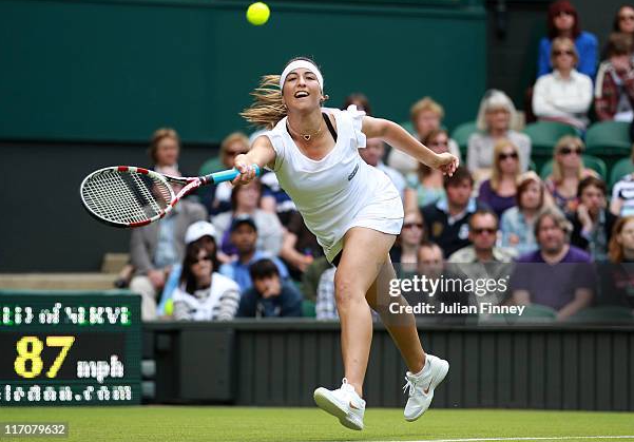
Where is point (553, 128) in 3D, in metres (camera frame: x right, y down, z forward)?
(2.11, -0.83, 12.22)

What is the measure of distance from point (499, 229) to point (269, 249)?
1801 mm

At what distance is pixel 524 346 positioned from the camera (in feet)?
30.7

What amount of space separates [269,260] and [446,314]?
5.25ft

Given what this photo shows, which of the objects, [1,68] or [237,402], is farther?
[1,68]

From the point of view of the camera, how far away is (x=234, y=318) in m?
9.80

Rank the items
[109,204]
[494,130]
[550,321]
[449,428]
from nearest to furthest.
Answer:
[109,204] → [449,428] → [550,321] → [494,130]

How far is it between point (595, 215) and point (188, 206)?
3157 mm

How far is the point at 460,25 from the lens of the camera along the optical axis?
1320 cm

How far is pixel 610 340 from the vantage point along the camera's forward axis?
9233mm

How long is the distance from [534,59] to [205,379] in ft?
18.5

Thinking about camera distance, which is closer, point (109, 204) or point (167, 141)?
point (109, 204)

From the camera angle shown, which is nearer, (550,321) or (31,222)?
(550,321)

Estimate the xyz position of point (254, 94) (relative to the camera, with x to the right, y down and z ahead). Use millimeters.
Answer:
(-310, -630, 6824)

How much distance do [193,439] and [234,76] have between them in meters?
6.97

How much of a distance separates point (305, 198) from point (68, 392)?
244 cm

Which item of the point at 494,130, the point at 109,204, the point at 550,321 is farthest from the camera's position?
the point at 494,130

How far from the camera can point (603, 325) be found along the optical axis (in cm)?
922

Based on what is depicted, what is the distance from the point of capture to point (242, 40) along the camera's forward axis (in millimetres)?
12874

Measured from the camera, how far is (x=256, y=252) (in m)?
10.5

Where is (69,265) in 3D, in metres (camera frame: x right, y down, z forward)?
(-2.26, 0.40, 12.49)

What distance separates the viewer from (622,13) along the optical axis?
12346mm

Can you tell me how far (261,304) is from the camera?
9892 mm
